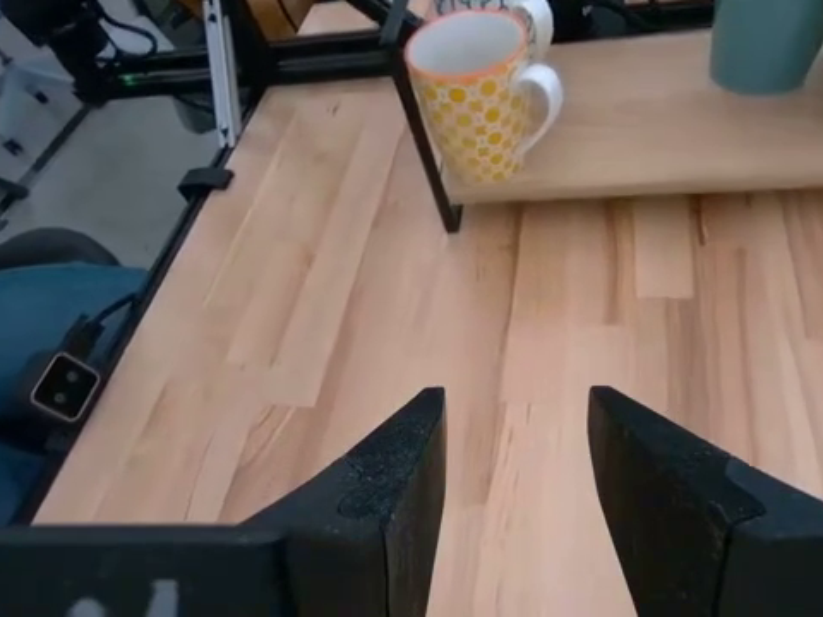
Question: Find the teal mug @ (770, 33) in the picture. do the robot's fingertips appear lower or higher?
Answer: lower

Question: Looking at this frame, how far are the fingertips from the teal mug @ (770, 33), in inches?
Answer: 17.0 inches

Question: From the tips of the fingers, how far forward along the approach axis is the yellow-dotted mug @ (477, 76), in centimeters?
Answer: 29.0 centimeters

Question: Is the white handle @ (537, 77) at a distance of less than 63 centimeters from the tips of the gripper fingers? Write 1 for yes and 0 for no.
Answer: 1

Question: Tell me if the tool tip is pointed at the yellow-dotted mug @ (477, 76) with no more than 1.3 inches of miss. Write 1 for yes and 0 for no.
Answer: 0

